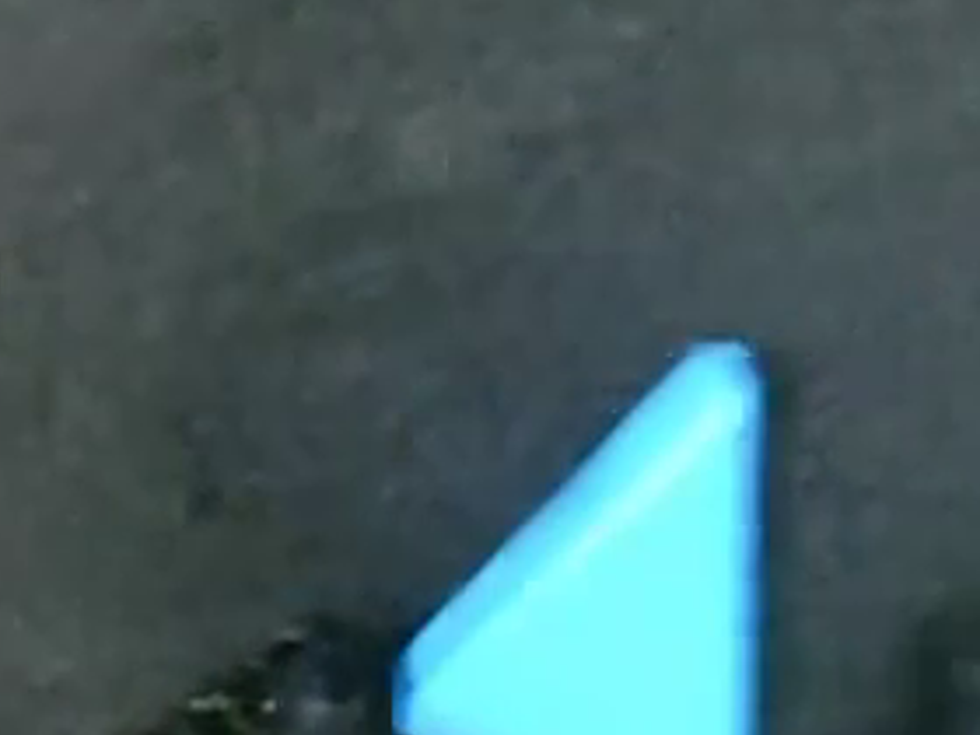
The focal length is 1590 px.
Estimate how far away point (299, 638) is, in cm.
11.6
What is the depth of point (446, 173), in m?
0.102
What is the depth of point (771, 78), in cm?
9.9
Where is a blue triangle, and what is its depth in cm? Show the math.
Pixel: (586, 680)
Endpoints: (422, 636), (754, 642)
Size in the image = sqrt((754 - 422)^2 + (642 - 636)^2) = 332 px
True size: about 2.4 cm
Distance from the camera = focal length * true size / size in the image = 1590 * 2.4 / 332 = 11.5 cm
